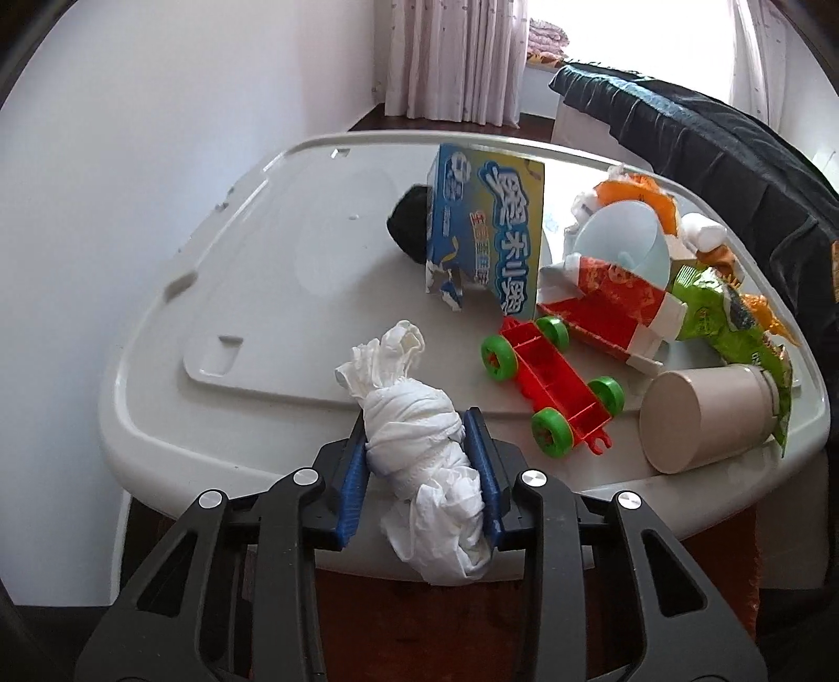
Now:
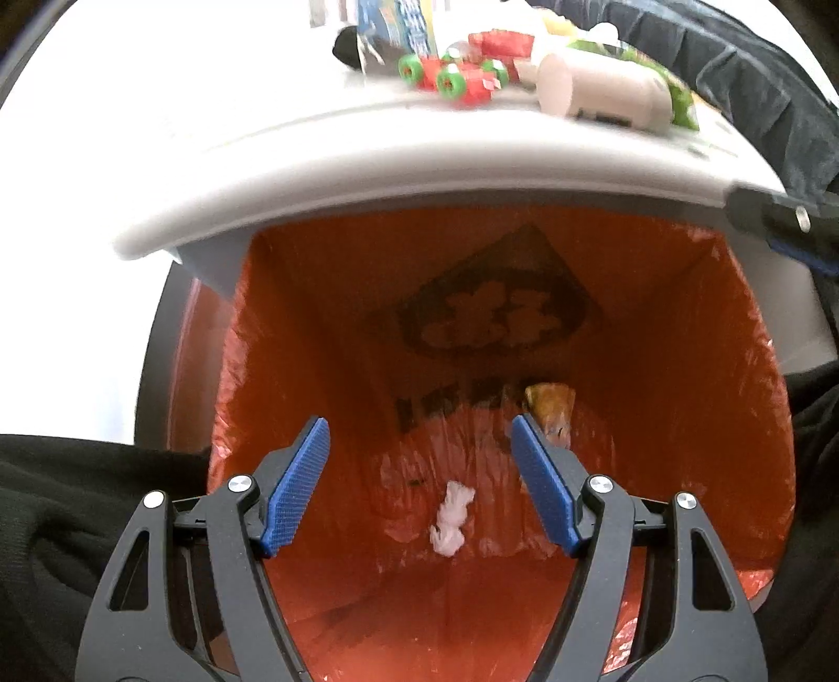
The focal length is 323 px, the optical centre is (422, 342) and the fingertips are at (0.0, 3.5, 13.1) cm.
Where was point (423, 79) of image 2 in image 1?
[513, 379]
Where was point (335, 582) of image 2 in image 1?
out of view
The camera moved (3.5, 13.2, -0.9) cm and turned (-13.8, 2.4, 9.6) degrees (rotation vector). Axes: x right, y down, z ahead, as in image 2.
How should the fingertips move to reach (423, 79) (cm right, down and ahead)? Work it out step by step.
Match in image 1: (513, 379)
Lens distortion: too large to triangulate
Estimated depth: about 14.7 cm
Right of the camera: about 0.1 cm
Down from the camera: about -15.9 cm
Offset = (right, down, depth) - fingertips = (0.1, -15.9, 14.7) - (0.0, 3.5, 13.1) = (0.1, -19.4, 1.6) cm
Is that point where the fingertips would close? no
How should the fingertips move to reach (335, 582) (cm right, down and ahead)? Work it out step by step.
Match in image 1: out of view, so can't triangulate
Estimated depth: about 18.6 cm
Right of the camera: about -6.5 cm
Down from the camera: about 17.9 cm
Offset = (right, down, depth) - fingertips = (-6.5, 17.9, 18.6) - (0.0, 3.5, 13.1) = (-6.5, 14.4, 5.5) cm
Is that point where the fingertips would close? no
